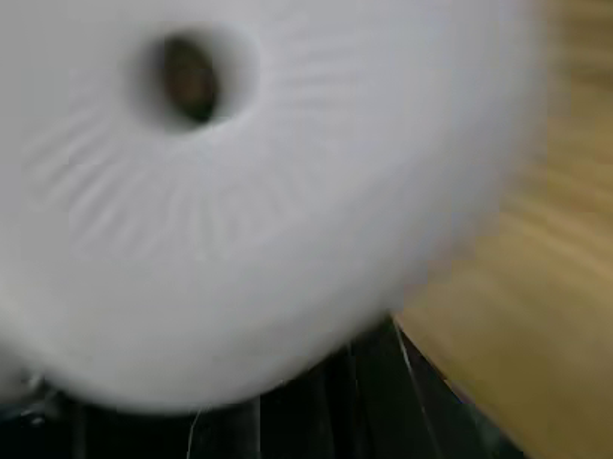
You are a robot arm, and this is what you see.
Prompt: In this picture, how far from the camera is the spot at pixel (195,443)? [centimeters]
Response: The depth is 6.3 cm.

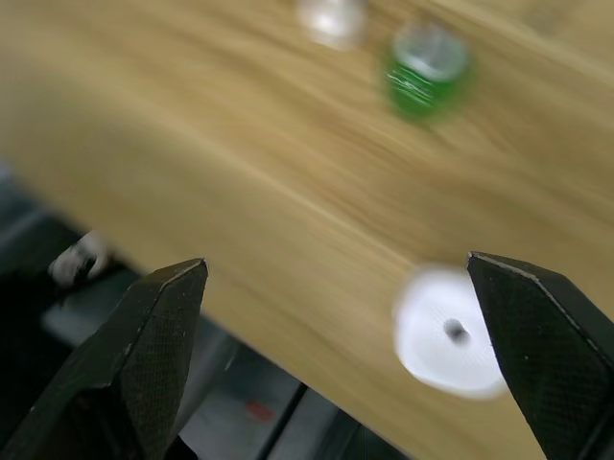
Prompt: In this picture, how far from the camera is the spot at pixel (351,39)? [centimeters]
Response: The depth is 21.9 cm.

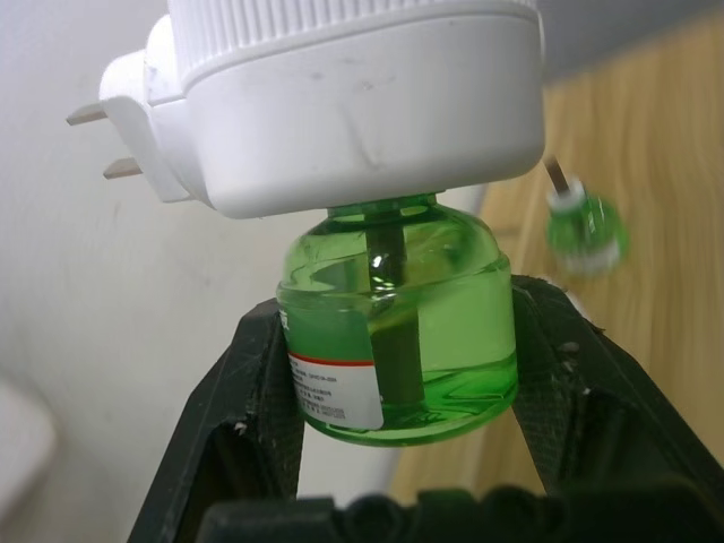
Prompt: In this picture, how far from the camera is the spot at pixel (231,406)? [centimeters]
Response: The depth is 6.5 cm.

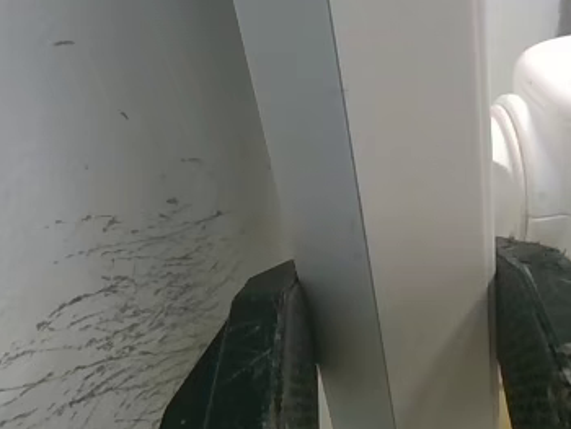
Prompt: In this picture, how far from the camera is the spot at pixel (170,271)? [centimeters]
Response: The depth is 10.7 cm.

